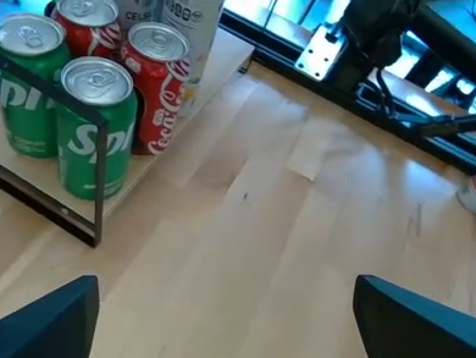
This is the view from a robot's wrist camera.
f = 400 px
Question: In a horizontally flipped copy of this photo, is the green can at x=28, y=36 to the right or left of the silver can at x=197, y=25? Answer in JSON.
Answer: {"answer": "right"}

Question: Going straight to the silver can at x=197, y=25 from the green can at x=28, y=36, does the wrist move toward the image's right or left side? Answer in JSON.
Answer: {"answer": "right"}

